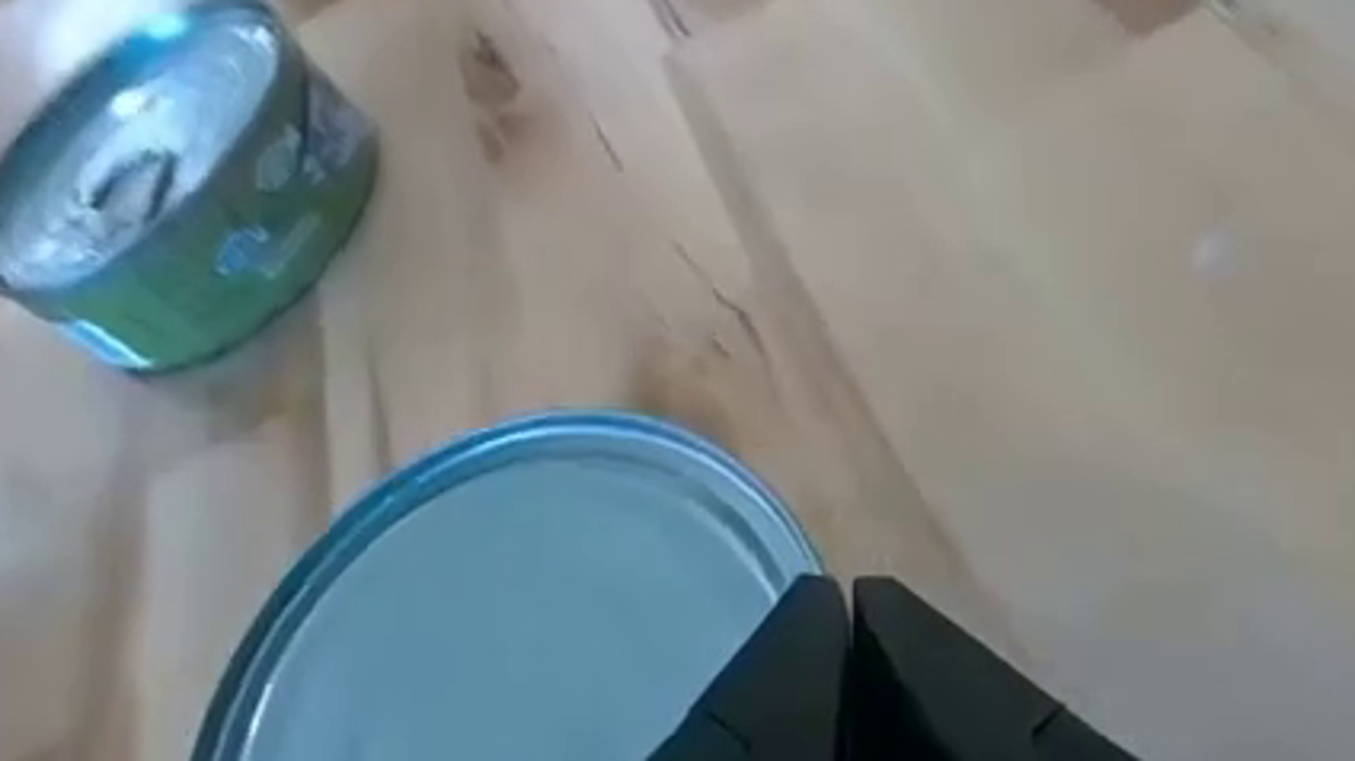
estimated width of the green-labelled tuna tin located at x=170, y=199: 7.5 centimeters.
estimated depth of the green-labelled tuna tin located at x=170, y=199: 20.5 centimeters.
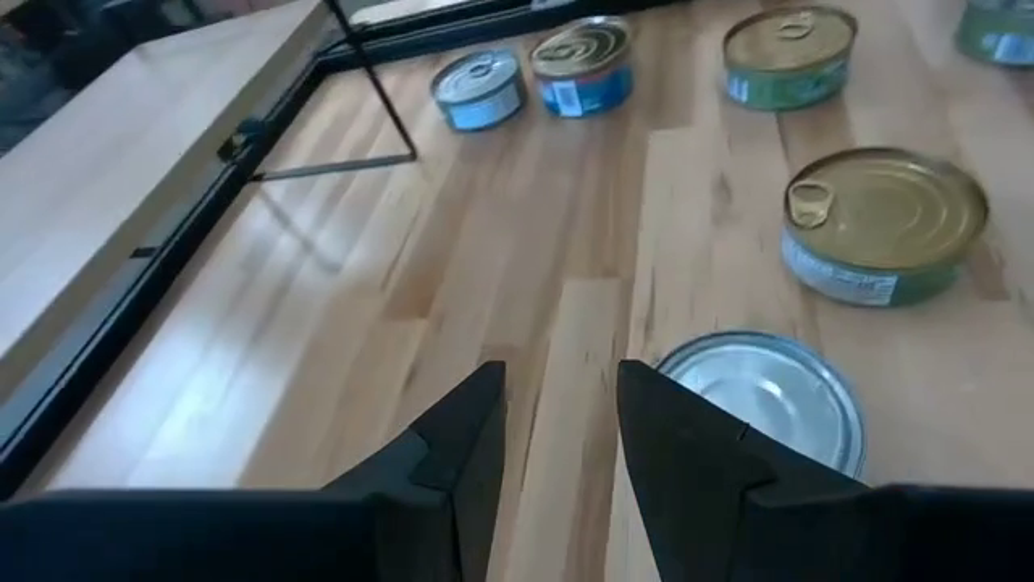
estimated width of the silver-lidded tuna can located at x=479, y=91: 7.4 centimeters.
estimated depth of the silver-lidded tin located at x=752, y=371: 22.3 centimeters.
